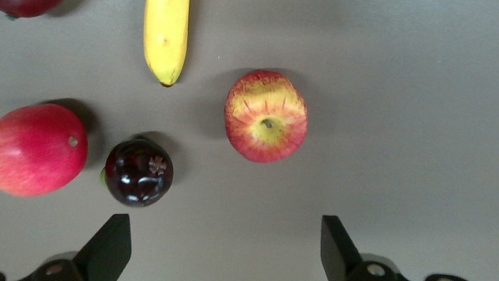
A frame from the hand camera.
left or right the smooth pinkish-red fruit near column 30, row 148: left
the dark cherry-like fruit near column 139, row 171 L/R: left
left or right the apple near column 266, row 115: right
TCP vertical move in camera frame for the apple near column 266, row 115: up
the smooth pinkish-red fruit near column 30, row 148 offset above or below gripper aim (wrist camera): 26 millimetres up
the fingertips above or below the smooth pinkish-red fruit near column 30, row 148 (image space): below
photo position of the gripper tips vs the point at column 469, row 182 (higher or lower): lower
